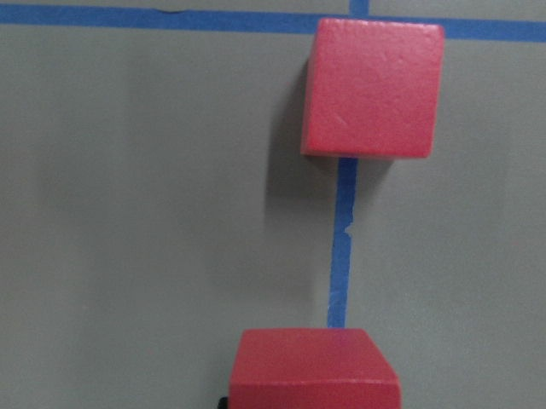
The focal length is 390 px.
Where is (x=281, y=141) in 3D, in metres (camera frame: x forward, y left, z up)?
(0.207, -0.004, 0.032)

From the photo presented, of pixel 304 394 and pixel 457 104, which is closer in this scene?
pixel 304 394

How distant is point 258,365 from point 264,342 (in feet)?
0.057

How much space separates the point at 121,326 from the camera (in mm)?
220

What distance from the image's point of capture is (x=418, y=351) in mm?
213

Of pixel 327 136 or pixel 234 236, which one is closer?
pixel 327 136

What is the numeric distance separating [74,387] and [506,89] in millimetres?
285

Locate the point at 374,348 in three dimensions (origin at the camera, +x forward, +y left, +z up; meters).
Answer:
(0.145, -0.037, -0.054)

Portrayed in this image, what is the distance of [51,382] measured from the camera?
0.225 meters

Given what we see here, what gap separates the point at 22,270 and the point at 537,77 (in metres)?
0.293

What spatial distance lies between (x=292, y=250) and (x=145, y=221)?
8.1 cm

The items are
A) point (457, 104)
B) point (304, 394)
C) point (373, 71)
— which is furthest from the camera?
point (457, 104)

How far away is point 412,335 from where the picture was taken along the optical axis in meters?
0.213

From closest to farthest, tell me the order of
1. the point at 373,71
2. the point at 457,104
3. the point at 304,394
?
the point at 304,394, the point at 373,71, the point at 457,104

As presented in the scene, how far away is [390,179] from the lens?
0.675ft

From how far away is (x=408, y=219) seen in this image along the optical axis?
207 mm

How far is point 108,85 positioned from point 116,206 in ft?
0.212

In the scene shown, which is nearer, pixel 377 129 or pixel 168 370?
pixel 377 129

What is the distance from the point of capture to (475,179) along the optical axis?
204mm

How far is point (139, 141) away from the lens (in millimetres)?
210

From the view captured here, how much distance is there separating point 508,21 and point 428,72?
81 millimetres

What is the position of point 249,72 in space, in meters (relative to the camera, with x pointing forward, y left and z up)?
(0.204, 0.012, 0.068)

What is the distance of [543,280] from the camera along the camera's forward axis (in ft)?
0.679
